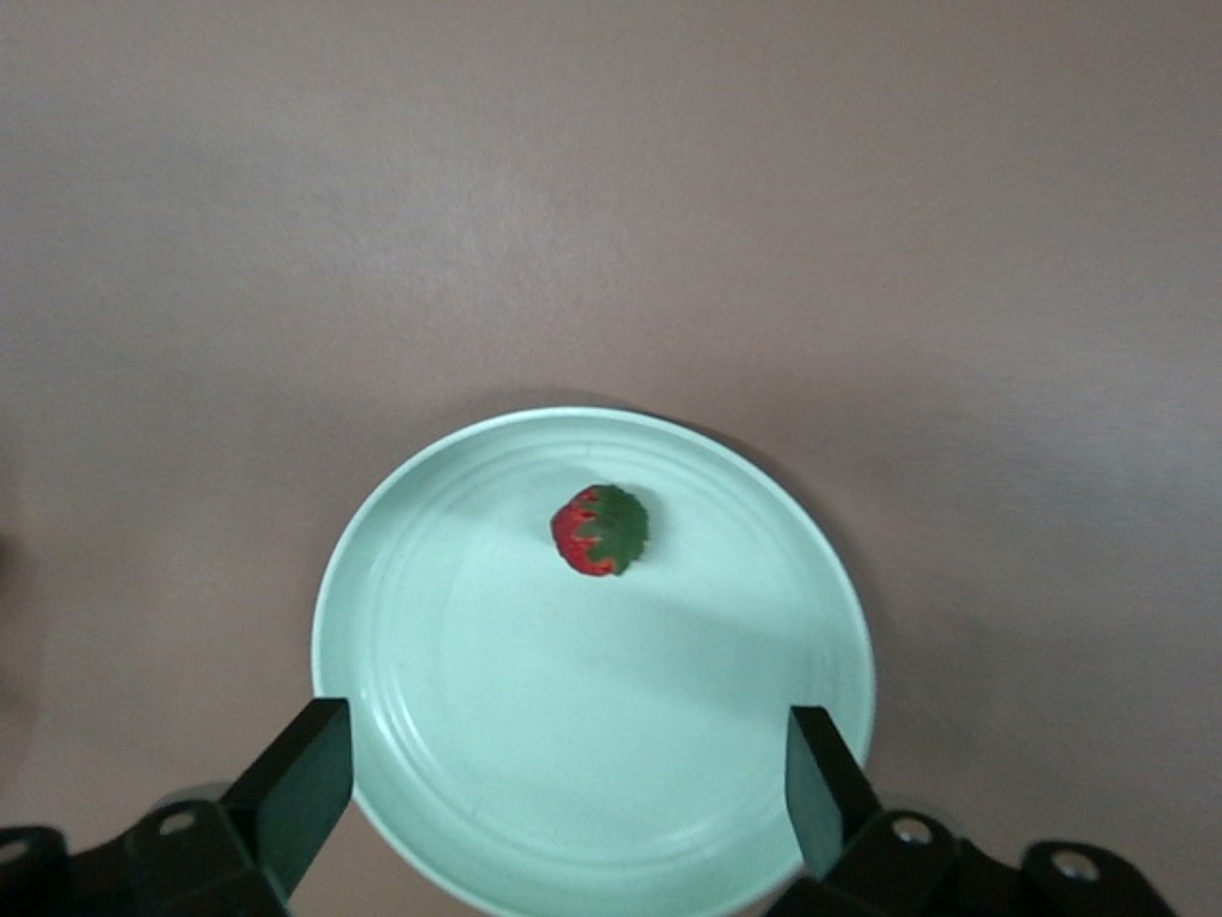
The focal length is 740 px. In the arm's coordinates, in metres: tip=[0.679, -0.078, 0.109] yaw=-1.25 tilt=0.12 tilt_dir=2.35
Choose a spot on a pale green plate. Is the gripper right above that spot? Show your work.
Pale green plate: at (447, 639)
Where the gripper would land: (620, 595)
Gap right in the image ≈ -0.066 m
Gap up in the image ≈ -0.019 m
Image right, in the arm's axes = (cos(yaw), sin(yaw)) = (cos(-1.25), sin(-1.25)) = (0.315, -0.949)
Image up, in the arm's axes = (-sin(yaw), cos(yaw)) = (0.949, 0.315)
Move = gap right · image right + gap up · image up = -0.066 · (0.315, -0.949) + (-0.019) · (0.949, 0.315) = (-0.039, 0.057) m
Goal = tip + move = (0.679, -0.078) + (-0.039, 0.057) = (0.640, -0.021) m
Distance to move = √((-0.039)² + 0.057²) = 0.069 m
Lined up (within 0.02 m)? 0.069 ≥ 0.02, so no
